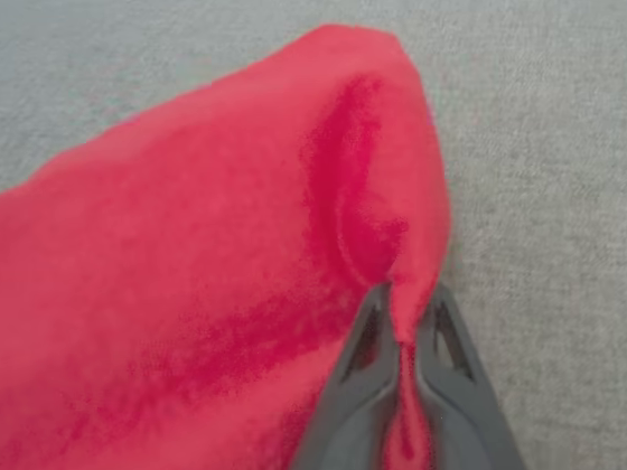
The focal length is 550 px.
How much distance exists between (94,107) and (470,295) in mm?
159

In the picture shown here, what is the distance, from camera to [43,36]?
0.28 m

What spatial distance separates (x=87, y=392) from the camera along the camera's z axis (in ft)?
0.41

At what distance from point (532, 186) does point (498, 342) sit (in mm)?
51

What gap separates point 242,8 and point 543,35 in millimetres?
132

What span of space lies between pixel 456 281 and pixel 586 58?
0.11m

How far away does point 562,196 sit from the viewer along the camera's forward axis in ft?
0.46

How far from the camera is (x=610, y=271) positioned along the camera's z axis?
12.1 cm

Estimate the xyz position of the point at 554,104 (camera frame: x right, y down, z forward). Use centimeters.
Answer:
(7.6, -4.2, 16.6)

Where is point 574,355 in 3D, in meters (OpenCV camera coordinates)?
(0.057, 0.026, 0.110)

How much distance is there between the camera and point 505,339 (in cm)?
11.7

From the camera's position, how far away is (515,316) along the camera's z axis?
12.0 centimetres

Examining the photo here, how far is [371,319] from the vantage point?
0.305 ft

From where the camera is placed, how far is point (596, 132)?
0.15 meters

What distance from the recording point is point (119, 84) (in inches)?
9.01

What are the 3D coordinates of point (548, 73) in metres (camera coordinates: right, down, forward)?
(0.079, -0.055, 0.178)

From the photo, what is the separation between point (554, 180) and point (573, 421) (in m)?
0.07
